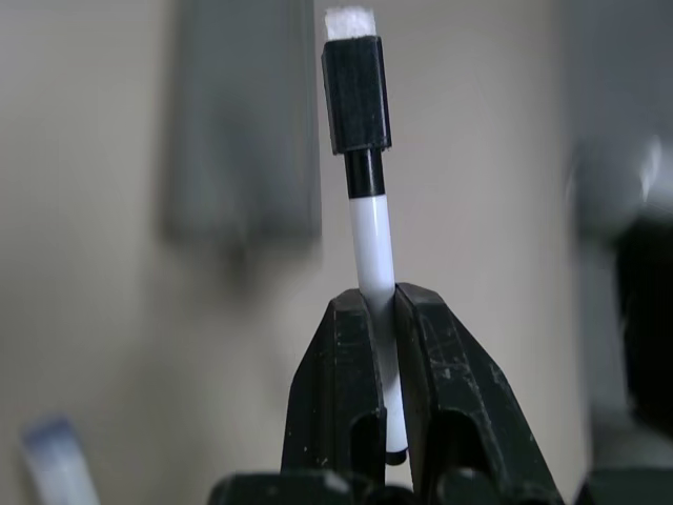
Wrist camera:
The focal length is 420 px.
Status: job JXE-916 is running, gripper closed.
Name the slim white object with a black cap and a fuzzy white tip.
A dry-erase marker
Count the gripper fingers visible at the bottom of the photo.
Two
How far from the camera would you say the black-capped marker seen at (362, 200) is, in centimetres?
roughly 9.2 cm
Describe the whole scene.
A black two-fingered gripper holds a white marker with a black cap upright in front of the camera. Behind it is a blurry pale surface with a grey rectangular object at the upper left and a white object with a dark bluish end at the lower left. Blurry grey and black shapes fill the right side.
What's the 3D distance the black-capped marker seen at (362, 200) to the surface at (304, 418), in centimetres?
roughly 4.8 cm
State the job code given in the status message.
JXE-916
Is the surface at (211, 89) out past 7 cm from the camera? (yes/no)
yes
